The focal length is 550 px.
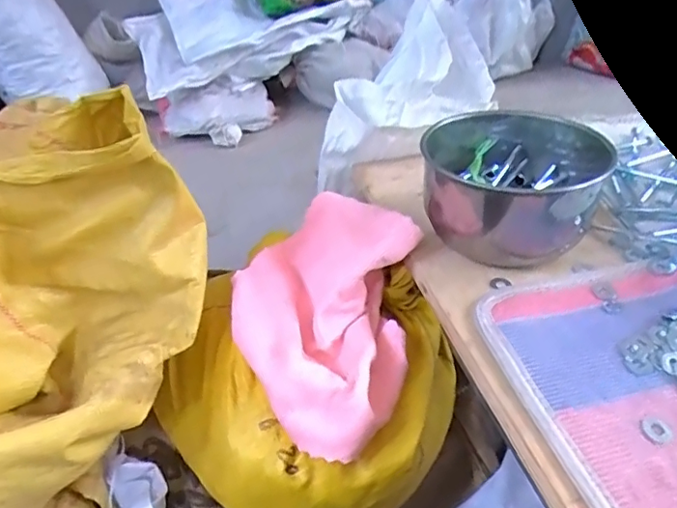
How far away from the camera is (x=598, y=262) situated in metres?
0.506

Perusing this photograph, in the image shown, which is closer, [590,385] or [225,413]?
[590,385]

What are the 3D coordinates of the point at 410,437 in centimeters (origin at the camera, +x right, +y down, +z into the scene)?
(6.1, 15.3, 46.3)

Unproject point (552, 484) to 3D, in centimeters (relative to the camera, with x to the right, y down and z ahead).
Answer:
(12.9, 13.9, 33.4)

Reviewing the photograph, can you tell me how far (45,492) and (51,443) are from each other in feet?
0.195

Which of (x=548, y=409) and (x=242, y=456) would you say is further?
(x=242, y=456)

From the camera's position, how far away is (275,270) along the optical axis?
56.8 cm

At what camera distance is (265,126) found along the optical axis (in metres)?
2.447

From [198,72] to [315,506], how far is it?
8.538ft

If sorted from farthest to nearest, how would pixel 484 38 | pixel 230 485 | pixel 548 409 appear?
1. pixel 484 38
2. pixel 230 485
3. pixel 548 409

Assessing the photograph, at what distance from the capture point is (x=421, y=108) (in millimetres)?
696

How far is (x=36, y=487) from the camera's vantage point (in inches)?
15.81

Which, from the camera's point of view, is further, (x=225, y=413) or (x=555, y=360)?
(x=225, y=413)

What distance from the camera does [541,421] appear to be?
1.197ft

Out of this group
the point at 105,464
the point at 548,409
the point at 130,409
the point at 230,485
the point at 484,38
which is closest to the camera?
the point at 548,409

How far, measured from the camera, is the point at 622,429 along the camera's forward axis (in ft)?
1.186

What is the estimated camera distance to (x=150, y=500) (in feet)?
1.604

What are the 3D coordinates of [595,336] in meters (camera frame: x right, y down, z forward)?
(0.197, 0.063, 0.424)

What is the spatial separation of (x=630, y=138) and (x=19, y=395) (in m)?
0.748

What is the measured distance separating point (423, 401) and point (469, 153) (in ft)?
0.936

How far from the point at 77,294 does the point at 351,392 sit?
0.250 meters

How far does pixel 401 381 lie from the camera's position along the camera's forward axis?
0.485m

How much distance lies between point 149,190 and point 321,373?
22.0 centimetres
